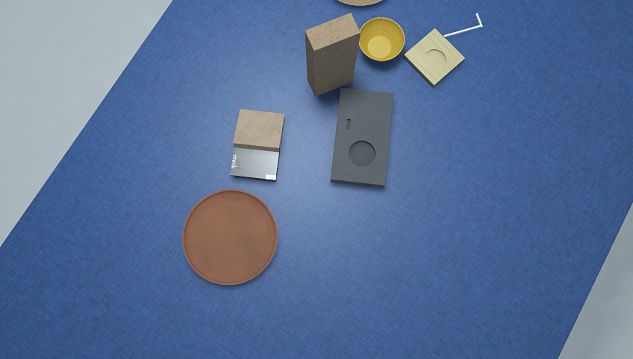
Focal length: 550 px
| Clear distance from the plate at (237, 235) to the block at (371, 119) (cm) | 11.5 |
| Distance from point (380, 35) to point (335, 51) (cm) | 20.7 |
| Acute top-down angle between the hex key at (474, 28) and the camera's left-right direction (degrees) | 17 |
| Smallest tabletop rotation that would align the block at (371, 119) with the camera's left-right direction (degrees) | 83 |
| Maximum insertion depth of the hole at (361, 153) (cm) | 1.0 |
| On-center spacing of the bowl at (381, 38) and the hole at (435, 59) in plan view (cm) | 10.4 |
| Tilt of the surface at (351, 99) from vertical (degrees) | 90 |
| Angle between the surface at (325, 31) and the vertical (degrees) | 90 |
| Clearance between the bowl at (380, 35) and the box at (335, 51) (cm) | 3.0 |
